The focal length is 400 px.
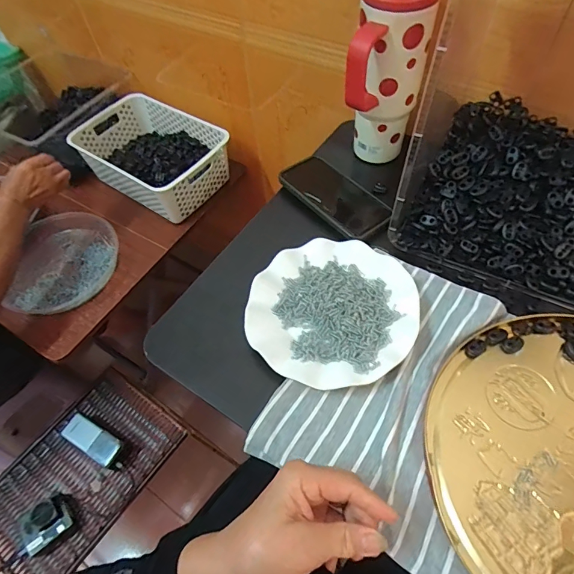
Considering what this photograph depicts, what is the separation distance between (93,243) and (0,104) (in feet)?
2.492

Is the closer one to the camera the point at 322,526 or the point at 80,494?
the point at 322,526

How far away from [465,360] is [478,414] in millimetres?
56

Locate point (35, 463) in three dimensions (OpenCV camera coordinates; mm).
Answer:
(-519, 364, 818)

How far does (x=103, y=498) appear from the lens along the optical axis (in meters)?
0.769

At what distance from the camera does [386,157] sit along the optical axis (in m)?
0.577

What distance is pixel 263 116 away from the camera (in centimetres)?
79.7

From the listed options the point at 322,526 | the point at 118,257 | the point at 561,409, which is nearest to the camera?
the point at 322,526

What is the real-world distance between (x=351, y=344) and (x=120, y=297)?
1.765ft

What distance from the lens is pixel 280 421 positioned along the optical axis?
0.394m

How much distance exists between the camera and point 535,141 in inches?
17.94

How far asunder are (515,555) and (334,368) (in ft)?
0.685

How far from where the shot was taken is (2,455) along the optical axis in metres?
0.962

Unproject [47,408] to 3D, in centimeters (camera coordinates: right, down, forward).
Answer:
(-73.0, 36.9, 121.0)

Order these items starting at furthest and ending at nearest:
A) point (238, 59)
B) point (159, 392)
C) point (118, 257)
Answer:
point (159, 392) > point (118, 257) > point (238, 59)

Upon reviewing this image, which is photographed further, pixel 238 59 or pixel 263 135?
pixel 263 135

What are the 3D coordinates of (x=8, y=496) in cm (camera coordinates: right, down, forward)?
(-55.2, 41.5, 78.8)

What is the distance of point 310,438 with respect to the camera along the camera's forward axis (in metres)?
0.384

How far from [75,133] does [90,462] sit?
0.696 meters

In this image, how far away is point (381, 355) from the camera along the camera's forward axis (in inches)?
15.84

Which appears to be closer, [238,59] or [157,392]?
[238,59]

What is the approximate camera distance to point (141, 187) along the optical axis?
2.603 ft

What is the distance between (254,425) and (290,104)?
58.6 cm
